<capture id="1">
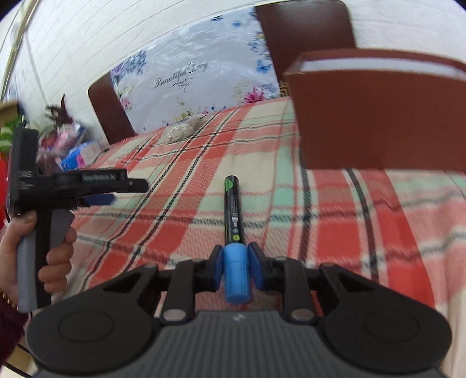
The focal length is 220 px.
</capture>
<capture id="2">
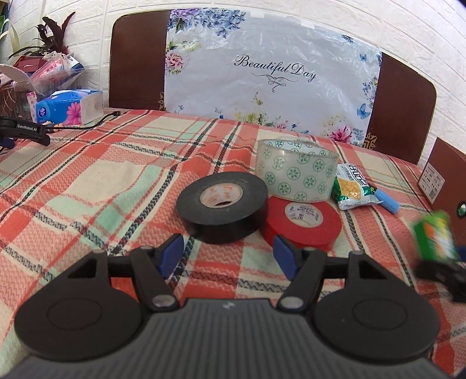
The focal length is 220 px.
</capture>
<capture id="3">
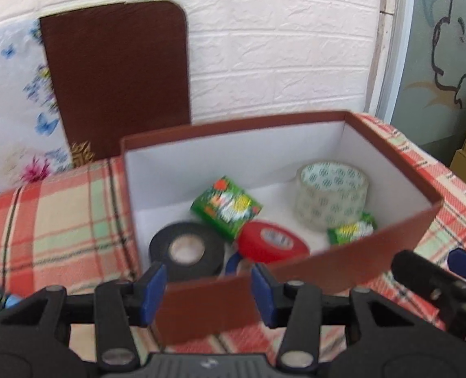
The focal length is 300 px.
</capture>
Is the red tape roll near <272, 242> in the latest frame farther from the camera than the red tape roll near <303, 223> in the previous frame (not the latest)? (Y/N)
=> Y
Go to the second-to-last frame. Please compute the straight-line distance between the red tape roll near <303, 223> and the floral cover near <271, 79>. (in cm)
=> 33.6 centimetres
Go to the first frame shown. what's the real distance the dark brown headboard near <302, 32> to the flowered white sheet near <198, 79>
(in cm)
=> 27.8 centimetres
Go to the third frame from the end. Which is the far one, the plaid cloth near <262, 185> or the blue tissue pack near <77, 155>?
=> the blue tissue pack
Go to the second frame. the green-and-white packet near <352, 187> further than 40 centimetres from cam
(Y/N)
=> N
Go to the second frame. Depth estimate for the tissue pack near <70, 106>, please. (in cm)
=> 30.3 centimetres
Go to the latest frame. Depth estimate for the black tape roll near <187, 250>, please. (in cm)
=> 29.0 centimetres
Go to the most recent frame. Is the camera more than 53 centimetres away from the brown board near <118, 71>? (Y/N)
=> N
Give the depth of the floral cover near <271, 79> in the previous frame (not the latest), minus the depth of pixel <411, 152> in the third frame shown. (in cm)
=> -9.9 centimetres
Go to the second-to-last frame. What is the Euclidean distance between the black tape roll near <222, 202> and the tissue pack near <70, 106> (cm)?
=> 35.5 centimetres
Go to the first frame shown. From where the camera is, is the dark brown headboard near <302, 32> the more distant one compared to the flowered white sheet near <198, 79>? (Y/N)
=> N
